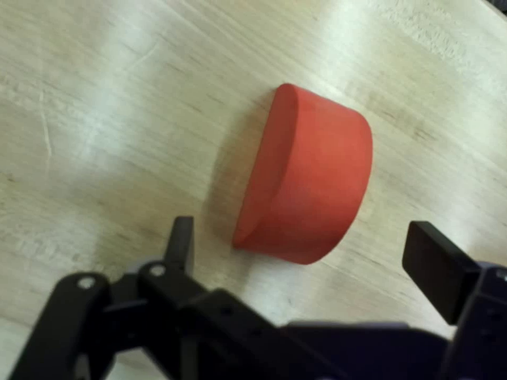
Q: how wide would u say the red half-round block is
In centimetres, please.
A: 5.3
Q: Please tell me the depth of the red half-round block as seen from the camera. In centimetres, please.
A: 15.0
